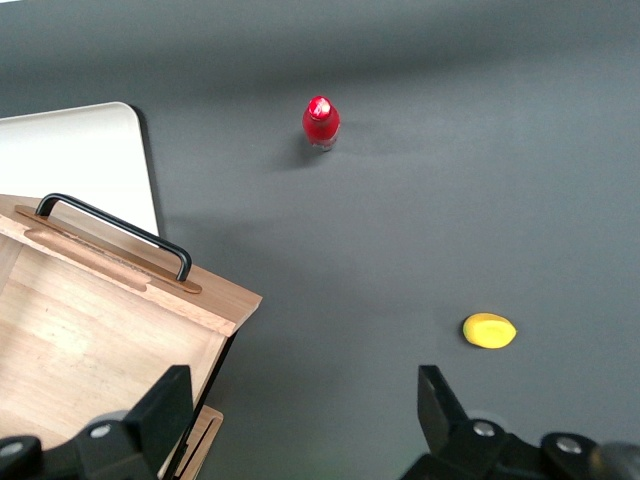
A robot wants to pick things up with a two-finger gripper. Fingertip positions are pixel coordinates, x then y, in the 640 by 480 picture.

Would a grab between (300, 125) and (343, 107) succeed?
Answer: Yes

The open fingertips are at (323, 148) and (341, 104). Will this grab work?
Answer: No

